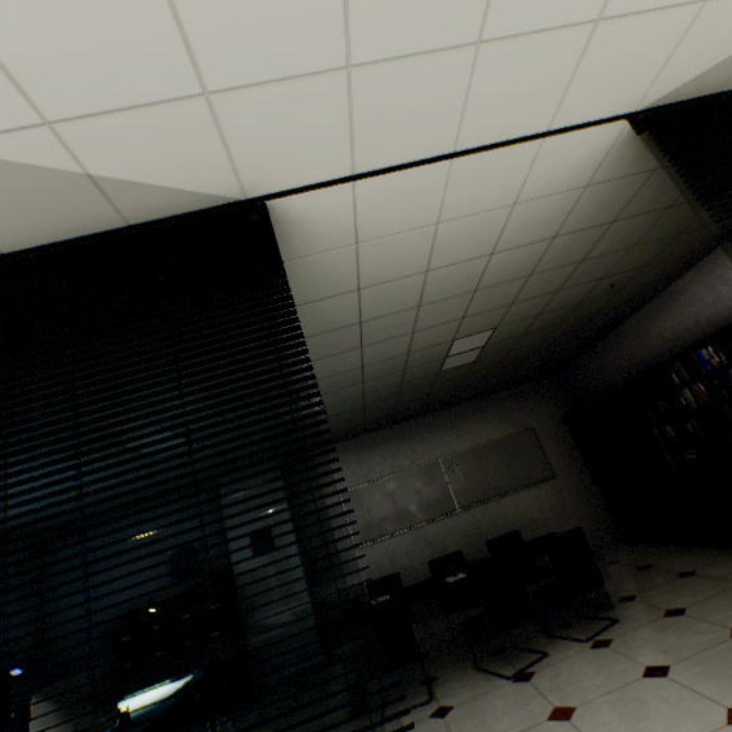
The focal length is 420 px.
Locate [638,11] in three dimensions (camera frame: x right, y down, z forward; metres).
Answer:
(1.07, -1.39, 1.57)

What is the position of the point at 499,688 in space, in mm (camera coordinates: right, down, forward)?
(1128, 2685, 3489)

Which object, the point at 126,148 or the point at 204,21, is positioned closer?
the point at 204,21

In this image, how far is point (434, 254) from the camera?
2742mm

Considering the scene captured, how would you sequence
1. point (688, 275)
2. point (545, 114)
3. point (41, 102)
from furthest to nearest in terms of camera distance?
point (688, 275) > point (545, 114) > point (41, 102)

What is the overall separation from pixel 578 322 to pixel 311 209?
431 centimetres

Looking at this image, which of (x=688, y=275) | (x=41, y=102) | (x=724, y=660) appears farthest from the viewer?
(x=688, y=275)

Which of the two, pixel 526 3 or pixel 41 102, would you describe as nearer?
pixel 41 102

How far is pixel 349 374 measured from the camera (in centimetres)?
438

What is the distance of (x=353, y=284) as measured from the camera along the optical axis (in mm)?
2788

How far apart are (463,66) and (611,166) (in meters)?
1.39

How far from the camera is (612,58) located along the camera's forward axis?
1.74 m

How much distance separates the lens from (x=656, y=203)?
9.83 feet

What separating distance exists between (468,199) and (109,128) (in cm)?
170

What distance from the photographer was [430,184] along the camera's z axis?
2.13 meters

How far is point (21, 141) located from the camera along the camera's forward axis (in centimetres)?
140

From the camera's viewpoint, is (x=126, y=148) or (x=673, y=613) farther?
(x=673, y=613)

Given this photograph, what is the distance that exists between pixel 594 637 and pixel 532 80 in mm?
4439

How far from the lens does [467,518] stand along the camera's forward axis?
22.8 feet

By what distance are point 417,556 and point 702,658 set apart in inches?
169

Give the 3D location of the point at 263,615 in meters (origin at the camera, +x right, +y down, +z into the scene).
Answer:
(-1.46, 3.58, 6.15)

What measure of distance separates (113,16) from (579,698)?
4.35m

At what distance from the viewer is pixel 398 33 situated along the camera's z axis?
1.41 metres
